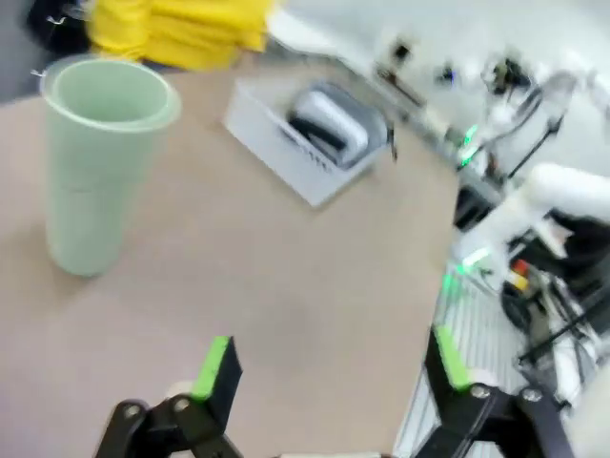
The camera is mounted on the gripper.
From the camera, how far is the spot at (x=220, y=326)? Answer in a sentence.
The camera is 29.9 centimeters from the spot at (x=220, y=326).
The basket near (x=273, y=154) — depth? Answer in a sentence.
I'd estimate 48.6 centimeters.
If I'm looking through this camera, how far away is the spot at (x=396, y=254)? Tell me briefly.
Approximately 53.2 centimeters.
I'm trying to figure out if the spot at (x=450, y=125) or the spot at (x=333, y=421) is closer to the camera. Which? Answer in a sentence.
The nearer one is the spot at (x=333, y=421).
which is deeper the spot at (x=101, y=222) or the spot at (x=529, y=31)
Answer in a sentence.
That's the spot at (x=529, y=31).
